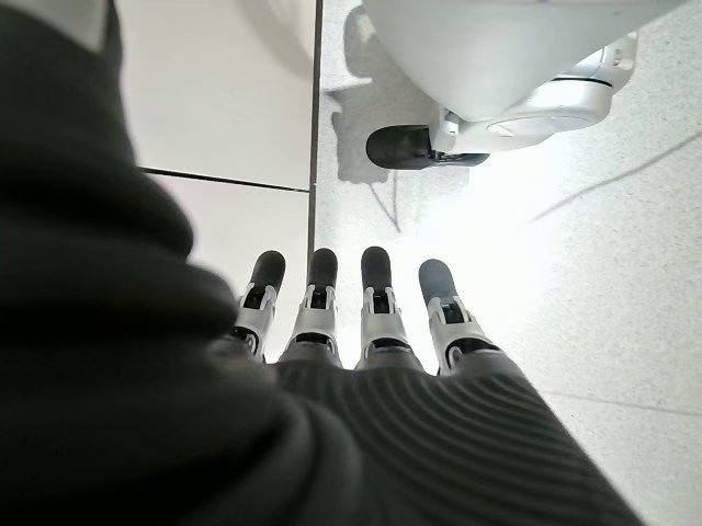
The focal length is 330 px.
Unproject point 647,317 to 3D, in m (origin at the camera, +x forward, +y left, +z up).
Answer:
(0.459, -0.470, -0.078)

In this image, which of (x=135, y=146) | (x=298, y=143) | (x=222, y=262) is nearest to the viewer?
(x=135, y=146)

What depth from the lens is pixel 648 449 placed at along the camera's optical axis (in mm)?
471

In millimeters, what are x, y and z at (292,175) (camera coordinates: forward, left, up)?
(415, 37, 112)

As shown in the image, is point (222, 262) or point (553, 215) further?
point (553, 215)

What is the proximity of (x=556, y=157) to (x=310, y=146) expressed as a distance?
13.94 inches

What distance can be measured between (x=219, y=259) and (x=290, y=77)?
0.245 metres

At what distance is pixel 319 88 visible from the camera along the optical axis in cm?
47.7

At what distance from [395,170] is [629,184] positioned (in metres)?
0.322

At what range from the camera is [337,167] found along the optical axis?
53.3 cm

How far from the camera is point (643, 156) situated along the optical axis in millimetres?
439

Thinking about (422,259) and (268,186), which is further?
(422,259)

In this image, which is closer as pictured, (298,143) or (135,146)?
(135,146)

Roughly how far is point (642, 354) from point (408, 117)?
0.493 metres

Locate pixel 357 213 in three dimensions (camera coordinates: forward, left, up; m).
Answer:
(0.535, -0.058, 0.084)

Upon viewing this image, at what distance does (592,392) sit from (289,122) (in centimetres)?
59.0

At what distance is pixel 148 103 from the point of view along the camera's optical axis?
0.204 metres

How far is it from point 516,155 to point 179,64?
1.510 ft

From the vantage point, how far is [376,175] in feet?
1.720

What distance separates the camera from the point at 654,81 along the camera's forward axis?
427 millimetres

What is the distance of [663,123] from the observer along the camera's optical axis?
0.429m

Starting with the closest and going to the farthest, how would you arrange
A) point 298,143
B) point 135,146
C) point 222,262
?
point 135,146, point 222,262, point 298,143

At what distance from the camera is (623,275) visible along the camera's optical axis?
1.518ft
